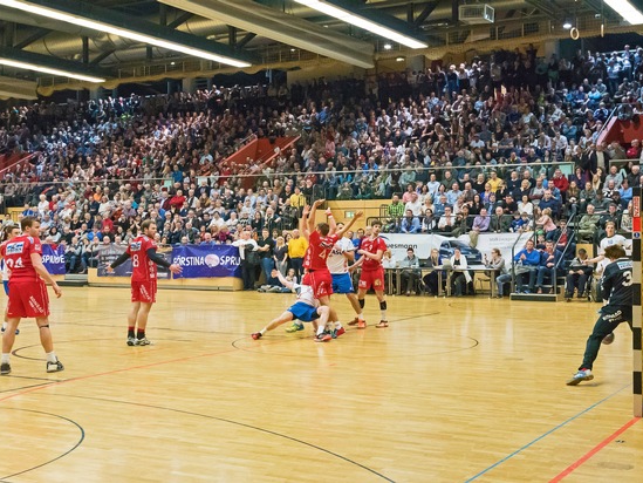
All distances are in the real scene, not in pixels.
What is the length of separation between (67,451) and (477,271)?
56.7 ft

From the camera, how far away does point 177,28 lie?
2690cm

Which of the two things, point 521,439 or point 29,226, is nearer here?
point 521,439

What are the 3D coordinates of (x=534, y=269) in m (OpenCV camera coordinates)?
(5.02, 0.65, 20.70)

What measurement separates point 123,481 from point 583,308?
14.4 meters

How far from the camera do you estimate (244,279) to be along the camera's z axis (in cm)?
2483

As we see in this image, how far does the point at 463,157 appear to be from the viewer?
25.2 meters

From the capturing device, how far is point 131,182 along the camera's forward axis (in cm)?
2938

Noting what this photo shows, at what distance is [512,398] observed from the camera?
8.07 m

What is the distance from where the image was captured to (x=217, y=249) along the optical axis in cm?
2479

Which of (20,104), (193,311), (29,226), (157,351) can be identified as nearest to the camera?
(29,226)

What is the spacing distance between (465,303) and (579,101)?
32.8 ft

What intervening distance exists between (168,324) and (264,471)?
389 inches

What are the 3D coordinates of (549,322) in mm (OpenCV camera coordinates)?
(3937, 1405, 15173)

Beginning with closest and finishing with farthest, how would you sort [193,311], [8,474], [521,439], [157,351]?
[8,474]
[521,439]
[157,351]
[193,311]

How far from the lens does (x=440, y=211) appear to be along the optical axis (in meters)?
22.9

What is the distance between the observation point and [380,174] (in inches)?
977

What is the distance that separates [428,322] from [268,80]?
25.2 metres

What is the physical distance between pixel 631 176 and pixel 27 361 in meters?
15.8

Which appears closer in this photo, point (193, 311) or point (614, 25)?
point (193, 311)

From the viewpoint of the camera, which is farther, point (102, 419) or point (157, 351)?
point (157, 351)

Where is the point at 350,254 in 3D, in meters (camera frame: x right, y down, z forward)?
(0.47, 0.22, 13.99)

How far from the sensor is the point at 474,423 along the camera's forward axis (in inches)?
273
